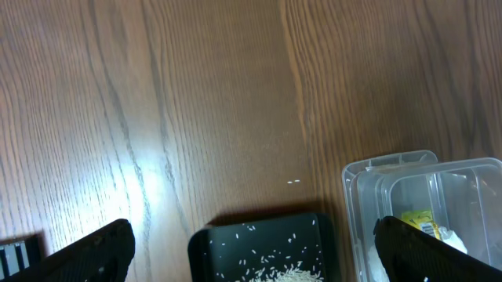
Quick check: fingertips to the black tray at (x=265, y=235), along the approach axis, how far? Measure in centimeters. about 19.5 centimeters
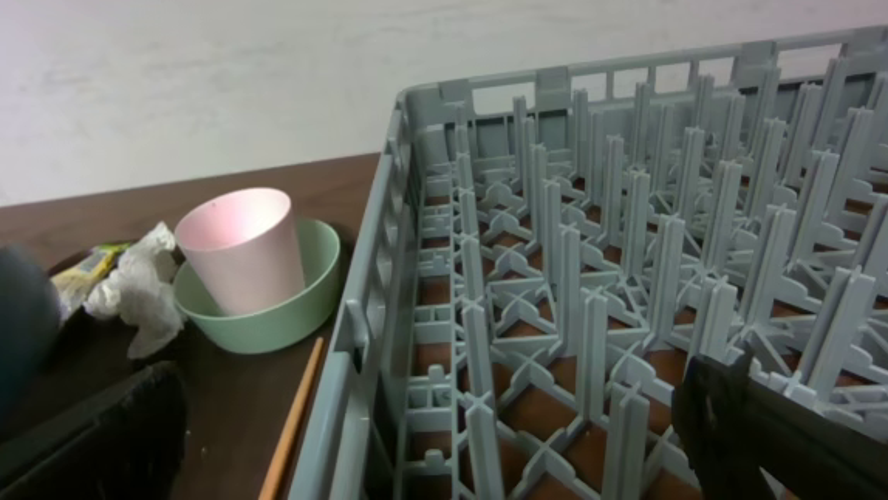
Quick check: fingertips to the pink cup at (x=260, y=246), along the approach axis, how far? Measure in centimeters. about 19.7 centimeters
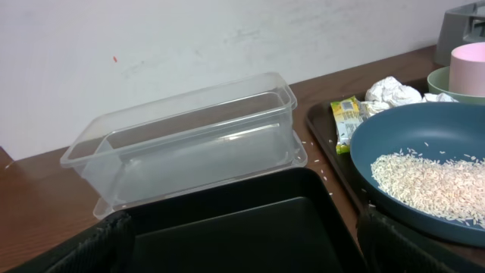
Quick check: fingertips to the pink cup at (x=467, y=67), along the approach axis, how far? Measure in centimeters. about 25.8 centimeters
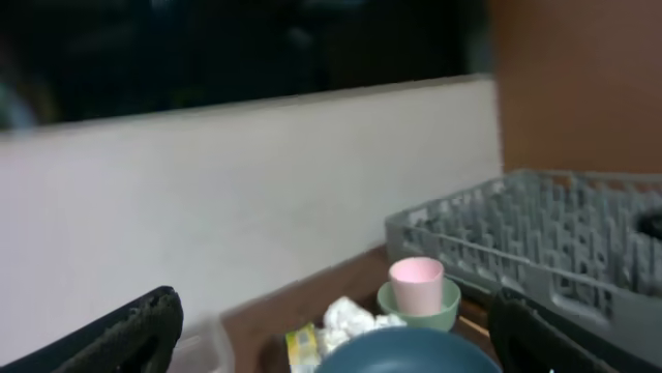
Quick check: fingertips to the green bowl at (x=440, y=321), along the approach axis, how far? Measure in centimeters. about 25.7 centimeters
